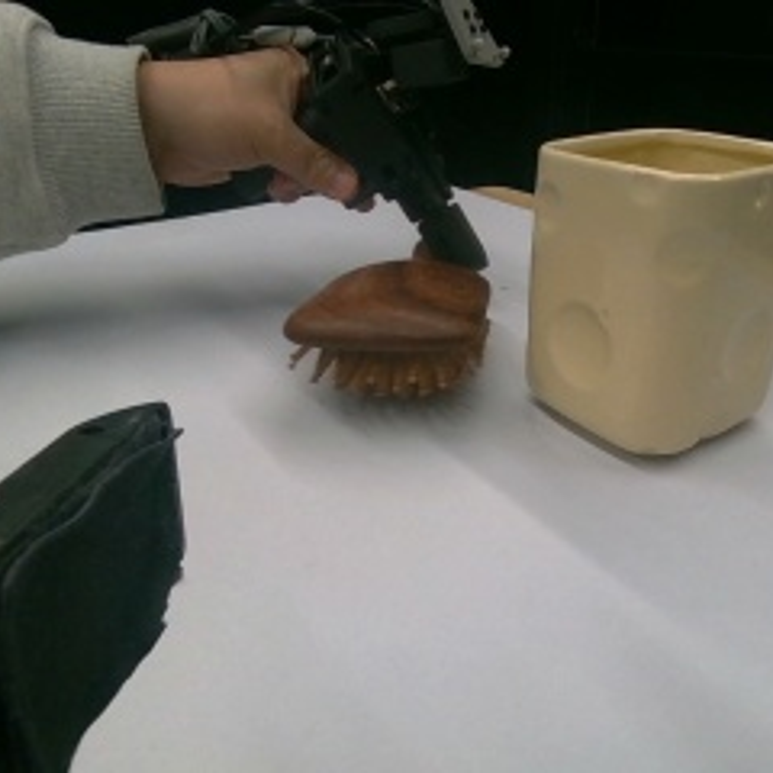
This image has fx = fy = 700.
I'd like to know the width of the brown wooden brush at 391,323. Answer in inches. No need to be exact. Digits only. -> 3
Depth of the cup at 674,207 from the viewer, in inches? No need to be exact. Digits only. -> 9
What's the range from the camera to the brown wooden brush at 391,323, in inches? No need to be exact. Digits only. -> 11
